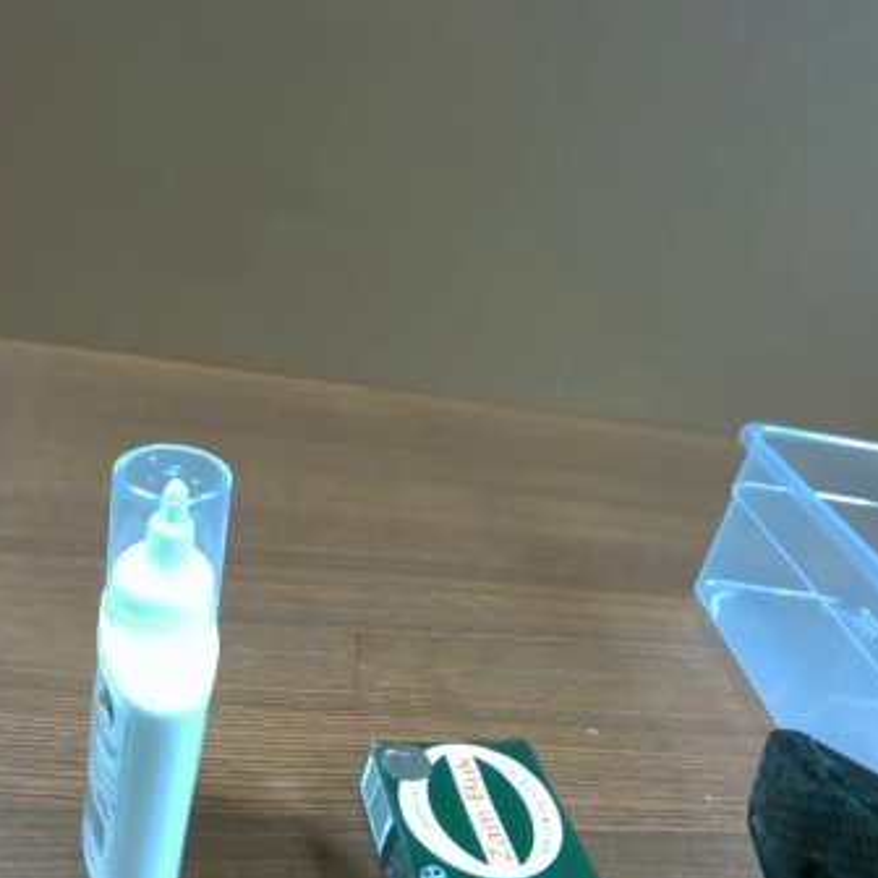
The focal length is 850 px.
Q: What move in the plane at right angles to the fingers makes the tool tip face the small green box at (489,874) head-on?
A. 0.044 metres left / 0.153 metres down B. 0.044 metres right / 0.153 metres up C. 0.044 metres left / 0.153 metres up D. 0.044 metres right / 0.153 metres down
A: D
Q: distance gripper fingertips→the bottle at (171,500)?
A. 0.111 metres B. 0.157 metres C. 0.223 metres D. 0.078 metres
A: A
Q: I want to know how far the small green box is from the camera.
A. 0.847 metres B. 0.144 metres C. 0.470 metres D. 0.260 metres
A: D
